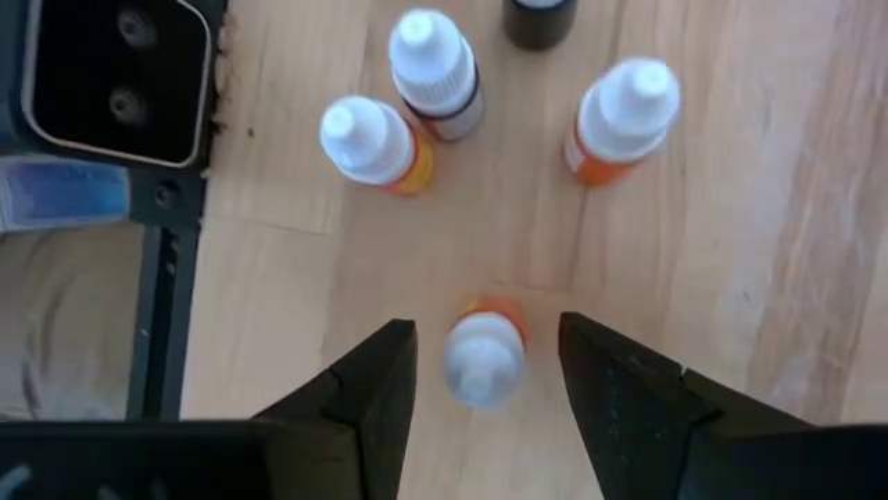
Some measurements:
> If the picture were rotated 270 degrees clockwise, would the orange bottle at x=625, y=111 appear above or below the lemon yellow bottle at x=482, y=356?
Above
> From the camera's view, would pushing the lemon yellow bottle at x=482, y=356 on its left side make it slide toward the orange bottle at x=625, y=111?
Yes
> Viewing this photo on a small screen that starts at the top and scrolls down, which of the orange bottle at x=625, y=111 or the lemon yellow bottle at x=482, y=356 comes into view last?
The lemon yellow bottle
